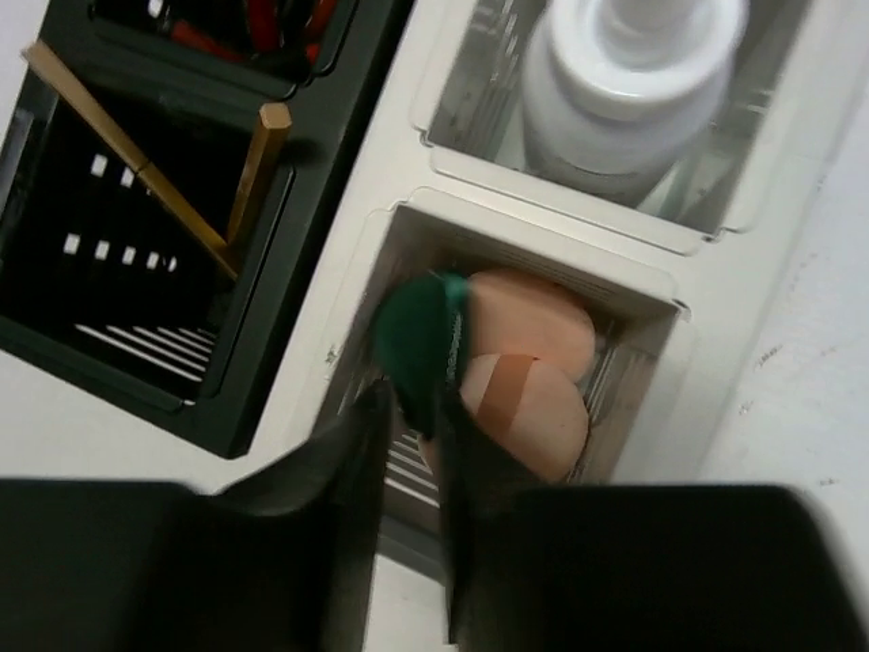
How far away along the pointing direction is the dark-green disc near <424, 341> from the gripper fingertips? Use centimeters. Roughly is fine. ~1 cm
